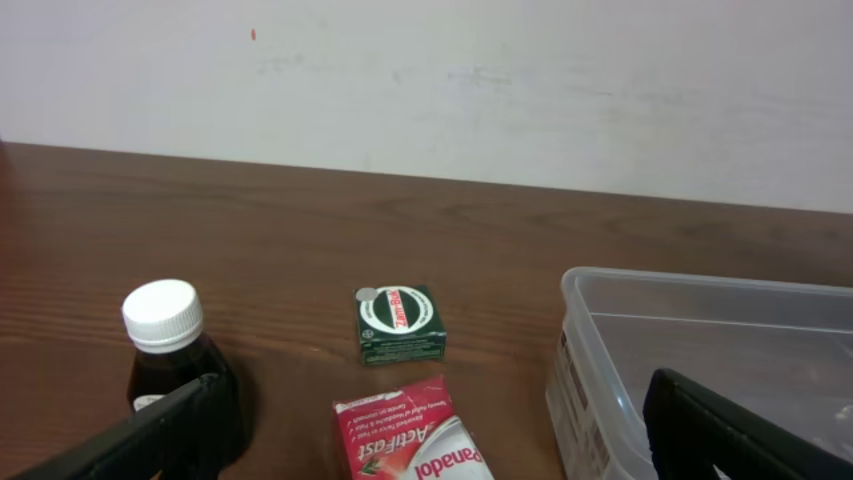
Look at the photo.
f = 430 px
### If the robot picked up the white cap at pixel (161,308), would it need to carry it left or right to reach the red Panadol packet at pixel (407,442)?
right

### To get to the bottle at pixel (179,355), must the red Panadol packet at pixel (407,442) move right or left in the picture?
left

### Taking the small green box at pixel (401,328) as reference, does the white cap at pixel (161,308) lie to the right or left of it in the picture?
left

